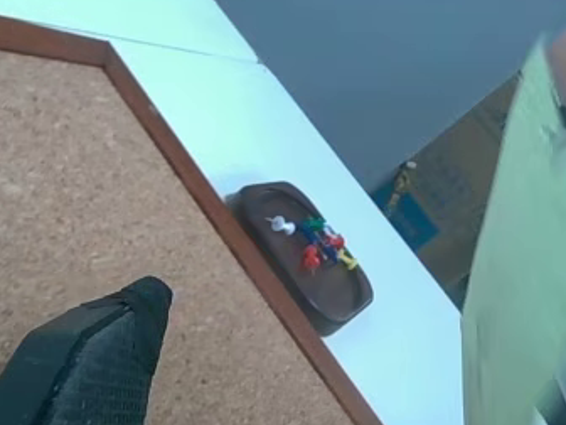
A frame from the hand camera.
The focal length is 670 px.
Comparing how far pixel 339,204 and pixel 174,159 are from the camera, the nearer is pixel 174,159.
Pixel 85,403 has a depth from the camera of 7.3 cm.
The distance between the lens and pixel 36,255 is 20.1 cm.
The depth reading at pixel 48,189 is 22.6 cm.
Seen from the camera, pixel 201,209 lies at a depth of 29.8 cm.
